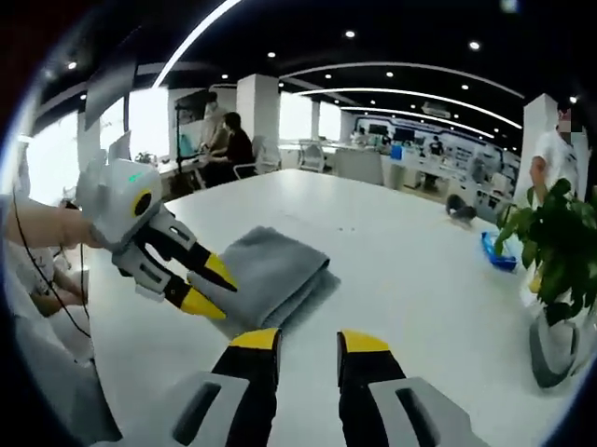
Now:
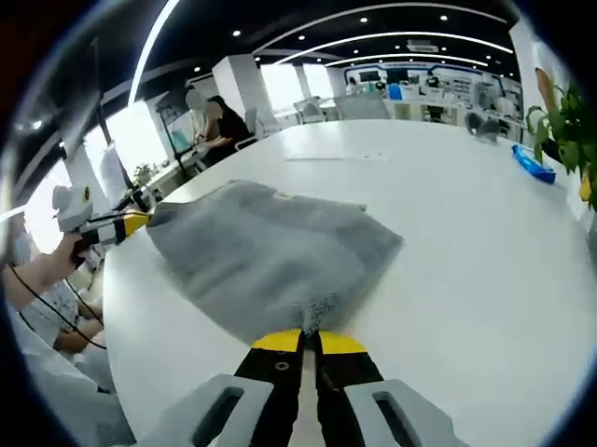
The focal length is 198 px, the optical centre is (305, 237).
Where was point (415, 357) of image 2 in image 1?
[328, 389]
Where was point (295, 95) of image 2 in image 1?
[304, 130]
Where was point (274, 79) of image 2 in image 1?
[290, 109]
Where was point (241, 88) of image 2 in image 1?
[257, 110]
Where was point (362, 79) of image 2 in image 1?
[370, 130]
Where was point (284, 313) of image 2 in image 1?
hidden
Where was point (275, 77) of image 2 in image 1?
[291, 107]
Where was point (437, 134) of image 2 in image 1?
[416, 211]
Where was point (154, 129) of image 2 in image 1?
[166, 123]
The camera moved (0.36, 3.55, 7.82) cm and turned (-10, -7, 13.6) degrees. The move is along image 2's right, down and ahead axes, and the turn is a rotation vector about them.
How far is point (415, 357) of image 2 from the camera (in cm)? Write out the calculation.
In image 1: (328, 389)
Lens distortion: too large to triangulate
Estimated depth ≈ 10.1 cm
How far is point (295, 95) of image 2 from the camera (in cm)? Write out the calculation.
In image 1: (304, 130)
Lens distortion: too large to triangulate
Estimated depth ≈ 431.0 cm
